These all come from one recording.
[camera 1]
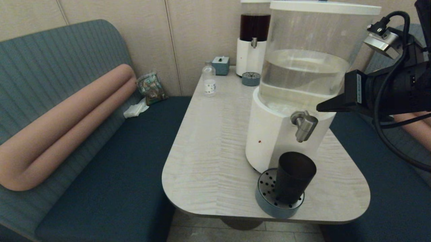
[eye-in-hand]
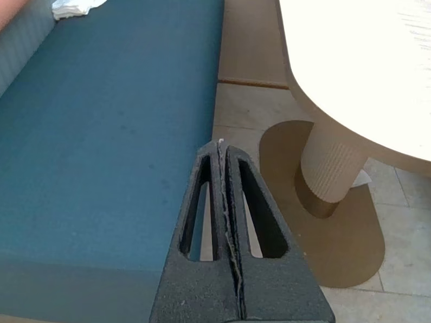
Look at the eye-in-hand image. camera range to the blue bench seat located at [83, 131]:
779 mm
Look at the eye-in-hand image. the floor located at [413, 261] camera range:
1259 mm
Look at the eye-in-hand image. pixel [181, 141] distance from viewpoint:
781 mm
